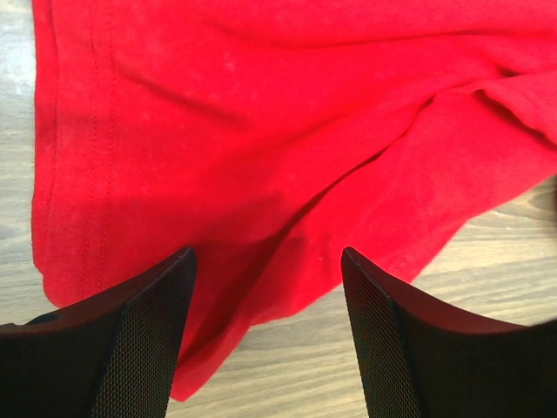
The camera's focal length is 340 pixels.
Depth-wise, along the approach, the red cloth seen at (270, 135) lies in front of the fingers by two inches.
